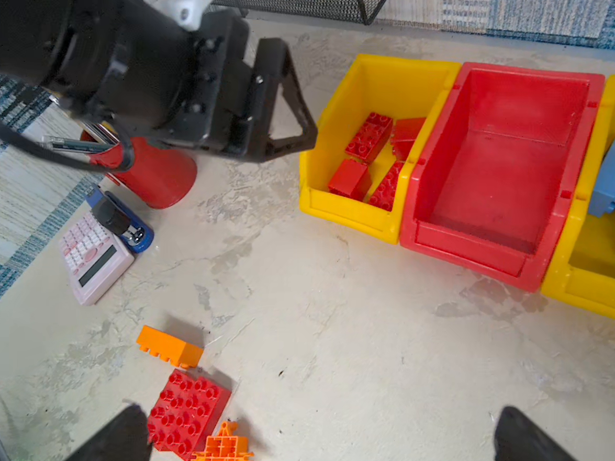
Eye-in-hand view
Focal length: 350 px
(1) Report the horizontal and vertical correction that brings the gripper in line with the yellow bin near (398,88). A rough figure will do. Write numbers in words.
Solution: Nine centimetres right / five centimetres up.
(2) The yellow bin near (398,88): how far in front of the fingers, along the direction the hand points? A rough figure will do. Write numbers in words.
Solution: Thirty-eight centimetres.
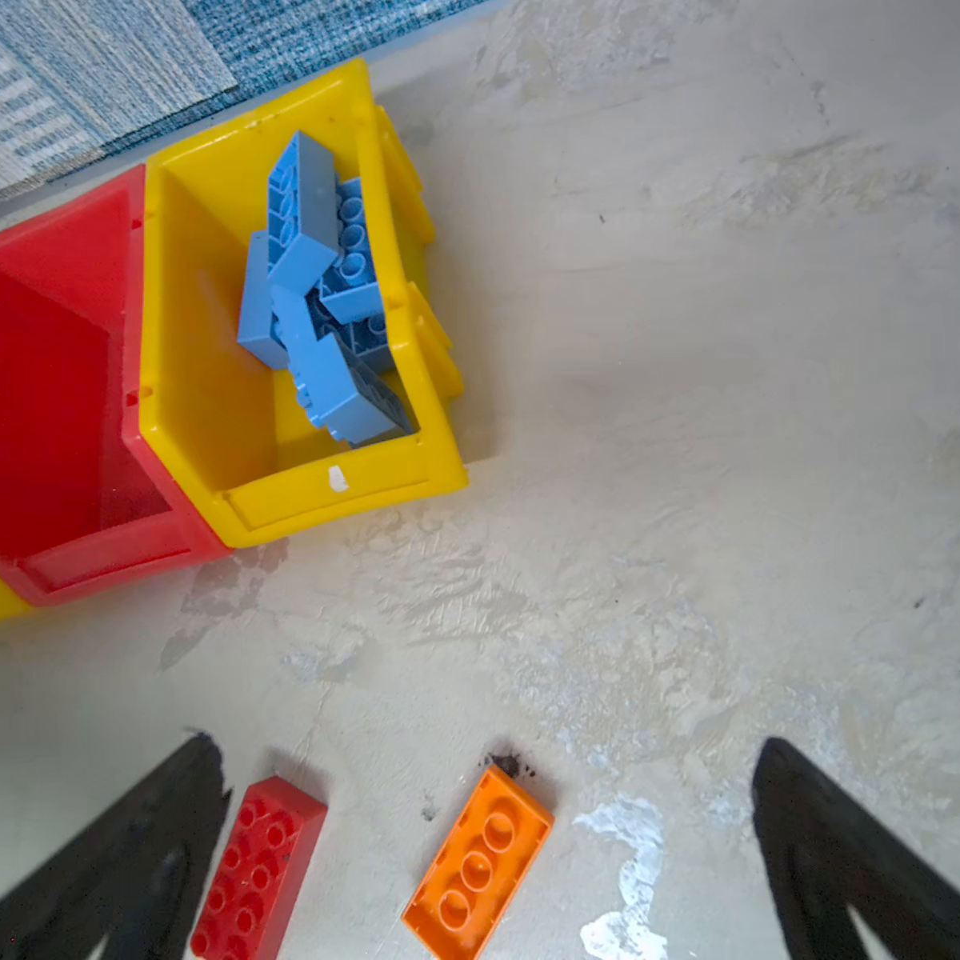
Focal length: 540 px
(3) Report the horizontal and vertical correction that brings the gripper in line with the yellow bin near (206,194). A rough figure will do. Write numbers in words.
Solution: Fifteen centimetres left / eight centimetres up.
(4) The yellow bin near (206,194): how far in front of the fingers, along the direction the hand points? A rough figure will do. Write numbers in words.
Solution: Twenty-five centimetres.
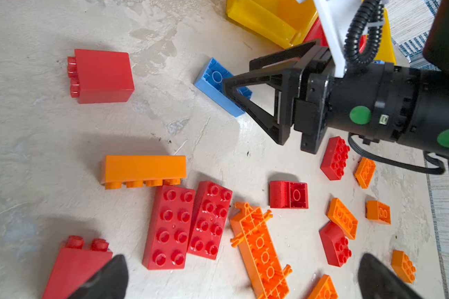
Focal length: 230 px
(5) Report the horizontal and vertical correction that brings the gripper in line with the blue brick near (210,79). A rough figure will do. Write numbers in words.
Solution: Four centimetres left / two centimetres up.
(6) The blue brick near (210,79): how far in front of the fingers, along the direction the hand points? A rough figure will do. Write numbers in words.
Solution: Twenty centimetres.
